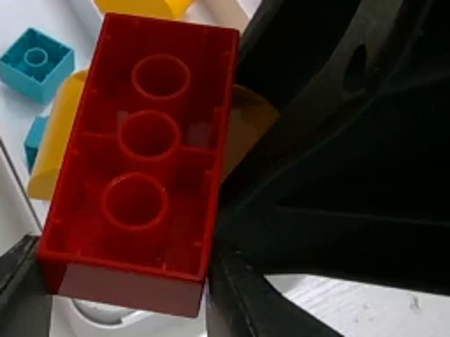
Which side of the photo is the red lego at (134, 207) not on, right or left? Right.
Is the red lego at (134, 207) most distant from the right or left edge of the photo? Right.
